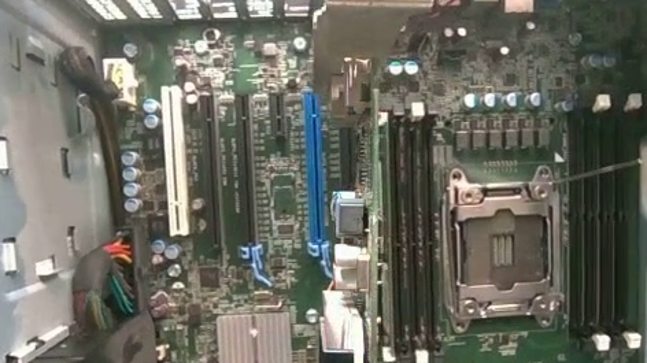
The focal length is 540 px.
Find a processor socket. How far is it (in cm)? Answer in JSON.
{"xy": [502, 243], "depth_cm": 33.8}
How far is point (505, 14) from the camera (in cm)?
30.3
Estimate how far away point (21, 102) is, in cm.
22.0
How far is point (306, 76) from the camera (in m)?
0.33
